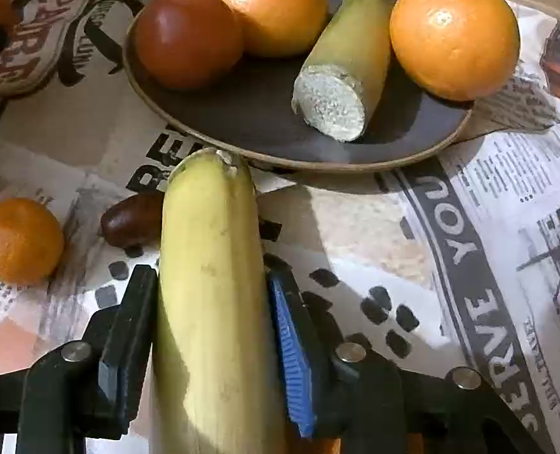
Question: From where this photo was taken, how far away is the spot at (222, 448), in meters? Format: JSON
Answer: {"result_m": 0.073}

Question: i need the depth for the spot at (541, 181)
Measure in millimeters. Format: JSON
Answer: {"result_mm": 175}

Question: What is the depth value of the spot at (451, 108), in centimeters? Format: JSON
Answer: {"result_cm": 17.4}

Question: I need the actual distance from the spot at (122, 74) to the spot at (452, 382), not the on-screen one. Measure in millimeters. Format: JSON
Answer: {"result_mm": 208}

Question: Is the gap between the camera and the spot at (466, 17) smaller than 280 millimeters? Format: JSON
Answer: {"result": true}

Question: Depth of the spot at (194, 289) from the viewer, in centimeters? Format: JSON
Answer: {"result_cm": 9.6}

